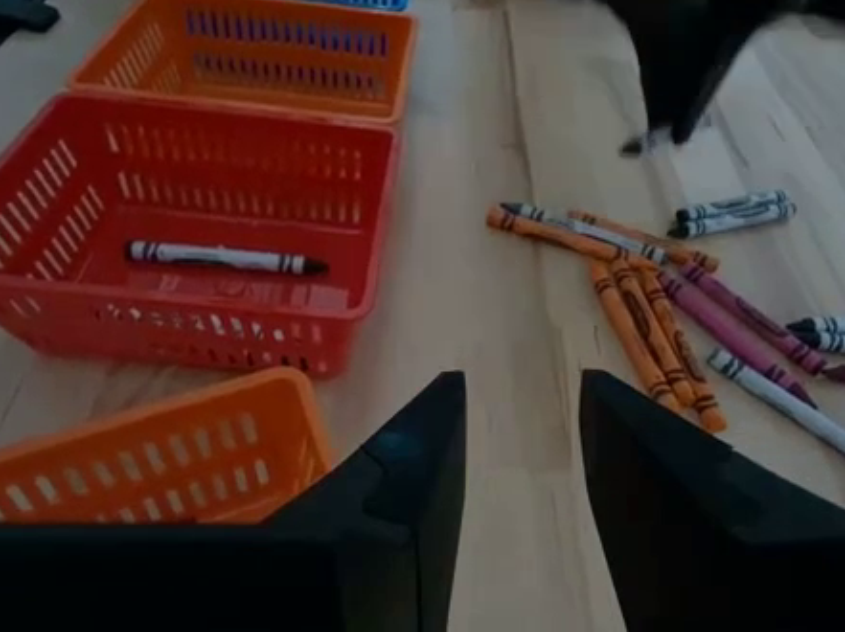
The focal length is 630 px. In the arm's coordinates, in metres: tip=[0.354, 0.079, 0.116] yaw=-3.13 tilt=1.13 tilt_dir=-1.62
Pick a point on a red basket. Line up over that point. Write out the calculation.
Red basket: at (69, 257)
Where the gripper would land: (445, 622)
Offset right in the image ≈ -0.168 m
Offset up in the image ≈ 0.136 m
Image right, in the arm's axes = (cos(yaw), sin(yaw)) = (cos(-3.13), sin(-3.13)) = (-1.000, -0.012)
Image up, in the arm's axes = (-sin(yaw), cos(yaw)) = (0.012, -1.000)
Move = offset right × image right + offset up × image up = -0.168 × (-1.000, -0.012) + 0.136 × (0.012, -1.000) = (0.170, -0.134) m
New position = tip + move = (0.354, 0.079) + (0.170, -0.134) = (0.524, -0.055) m
Distance to move = √(0.170² + (-0.134)²) = 0.216 m
Lined up before moving (within 0.02 m)? 0.216 ≥ 0.02, so no
